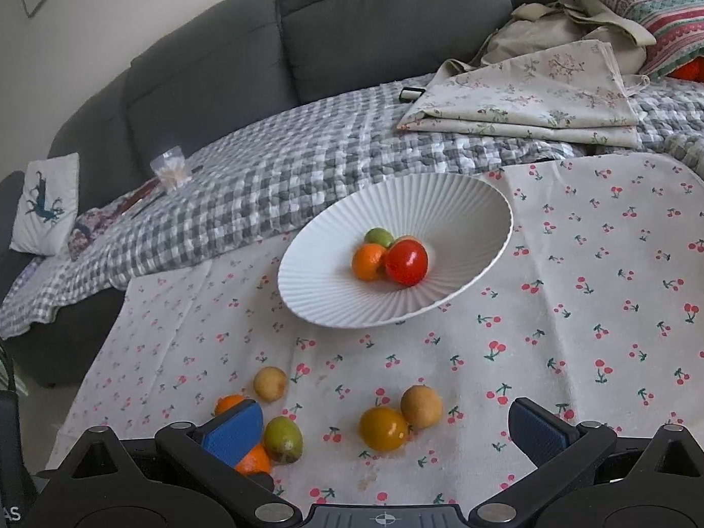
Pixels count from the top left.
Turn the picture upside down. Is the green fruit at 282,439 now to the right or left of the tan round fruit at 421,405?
right

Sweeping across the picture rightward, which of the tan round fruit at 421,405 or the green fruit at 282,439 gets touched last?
the tan round fruit

